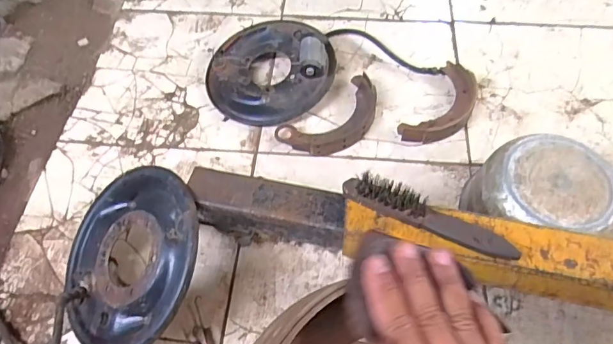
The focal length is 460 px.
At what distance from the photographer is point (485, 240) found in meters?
0.578

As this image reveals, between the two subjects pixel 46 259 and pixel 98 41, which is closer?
pixel 46 259

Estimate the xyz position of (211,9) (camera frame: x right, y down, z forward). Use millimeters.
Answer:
(-229, -390, 1106)

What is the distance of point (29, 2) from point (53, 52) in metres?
0.234

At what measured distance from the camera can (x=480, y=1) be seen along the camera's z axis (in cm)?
109.1

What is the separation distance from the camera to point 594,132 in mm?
873

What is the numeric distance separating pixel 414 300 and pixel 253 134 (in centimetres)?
66.4

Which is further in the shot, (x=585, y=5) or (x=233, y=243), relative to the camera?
(x=585, y=5)

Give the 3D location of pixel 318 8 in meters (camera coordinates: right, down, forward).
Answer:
(0.030, -0.387, 1.089)

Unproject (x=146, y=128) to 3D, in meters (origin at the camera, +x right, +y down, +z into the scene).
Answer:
(-0.323, -0.087, 0.929)

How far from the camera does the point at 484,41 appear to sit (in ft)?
3.334

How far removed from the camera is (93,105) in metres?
0.963

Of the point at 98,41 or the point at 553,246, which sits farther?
the point at 98,41

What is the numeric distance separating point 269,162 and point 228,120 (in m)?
0.132

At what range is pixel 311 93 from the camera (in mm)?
909

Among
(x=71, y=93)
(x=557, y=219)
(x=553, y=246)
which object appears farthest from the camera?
(x=71, y=93)

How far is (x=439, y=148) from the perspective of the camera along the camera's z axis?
2.859ft

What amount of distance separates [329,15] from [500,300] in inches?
28.29

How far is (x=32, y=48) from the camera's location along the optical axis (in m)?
1.030

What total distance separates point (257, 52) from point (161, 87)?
0.713ft

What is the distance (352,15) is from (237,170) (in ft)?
1.579

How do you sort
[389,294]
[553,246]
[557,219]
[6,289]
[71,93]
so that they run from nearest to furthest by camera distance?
[389,294] → [553,246] → [557,219] → [6,289] → [71,93]

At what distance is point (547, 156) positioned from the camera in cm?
70.7
